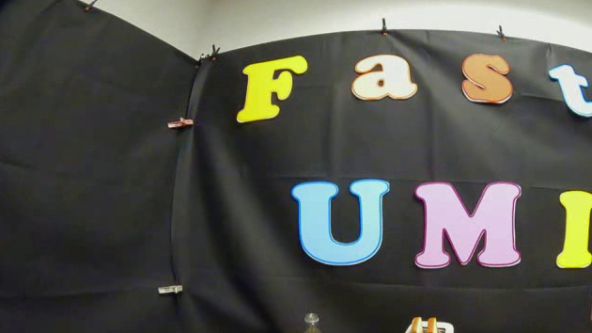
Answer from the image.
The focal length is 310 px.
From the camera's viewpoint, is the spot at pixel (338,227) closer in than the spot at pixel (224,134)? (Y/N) Y
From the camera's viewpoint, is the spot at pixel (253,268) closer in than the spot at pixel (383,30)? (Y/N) Y
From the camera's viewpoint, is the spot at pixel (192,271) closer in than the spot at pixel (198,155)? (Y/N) Y
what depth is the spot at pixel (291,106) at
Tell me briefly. Depth: 118.8 cm.
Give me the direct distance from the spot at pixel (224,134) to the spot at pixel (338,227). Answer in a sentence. It comes to 64.4 cm.
